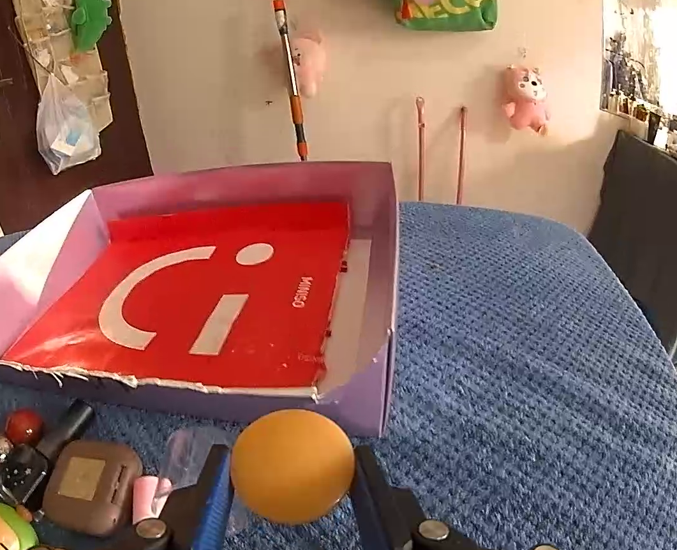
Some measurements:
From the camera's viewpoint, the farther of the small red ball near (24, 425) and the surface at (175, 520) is the small red ball near (24, 425).
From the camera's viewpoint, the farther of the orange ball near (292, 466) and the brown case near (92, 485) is the brown case.
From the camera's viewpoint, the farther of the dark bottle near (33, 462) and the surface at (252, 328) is the surface at (252, 328).
